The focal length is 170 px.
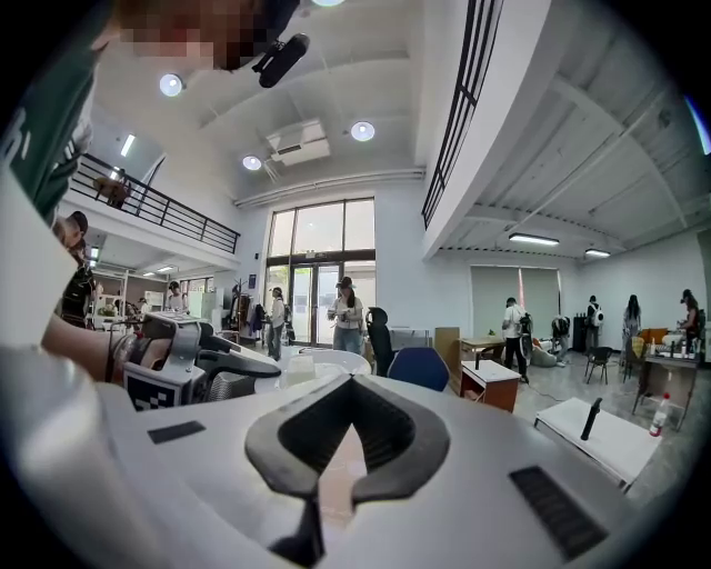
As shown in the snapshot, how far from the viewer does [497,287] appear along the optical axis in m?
3.35

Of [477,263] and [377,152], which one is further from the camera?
[377,152]

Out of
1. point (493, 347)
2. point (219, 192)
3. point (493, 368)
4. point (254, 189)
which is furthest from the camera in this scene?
point (254, 189)

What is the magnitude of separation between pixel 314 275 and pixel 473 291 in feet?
13.38

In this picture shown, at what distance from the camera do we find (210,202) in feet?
11.98

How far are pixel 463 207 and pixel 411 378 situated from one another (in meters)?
1.93

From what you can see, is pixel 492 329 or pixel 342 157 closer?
pixel 492 329

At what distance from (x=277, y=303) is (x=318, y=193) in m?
3.37

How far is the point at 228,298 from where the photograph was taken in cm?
433.2

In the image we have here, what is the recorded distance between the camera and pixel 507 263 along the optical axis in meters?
3.33

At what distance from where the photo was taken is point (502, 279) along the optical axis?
3.34 meters

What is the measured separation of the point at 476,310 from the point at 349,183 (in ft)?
15.25

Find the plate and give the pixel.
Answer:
(328, 362)

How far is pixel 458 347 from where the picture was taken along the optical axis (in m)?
3.31

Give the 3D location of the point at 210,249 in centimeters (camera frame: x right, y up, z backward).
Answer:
(-392.3, 110.0, -364.5)

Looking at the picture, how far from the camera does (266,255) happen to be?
4719 mm

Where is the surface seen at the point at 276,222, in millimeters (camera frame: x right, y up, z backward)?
(-2603, 2201, -4977)

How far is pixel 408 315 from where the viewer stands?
3.70 metres
